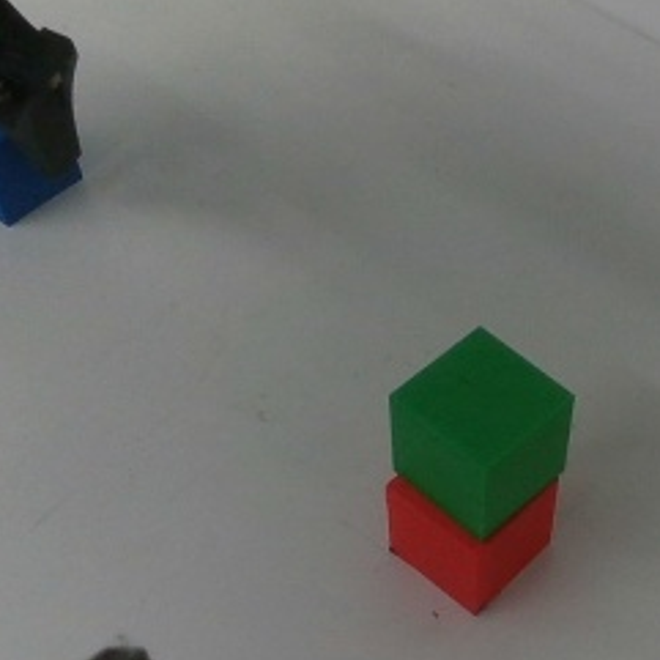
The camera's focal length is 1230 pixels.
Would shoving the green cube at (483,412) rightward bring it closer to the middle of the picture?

no

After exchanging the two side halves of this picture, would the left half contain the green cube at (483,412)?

yes

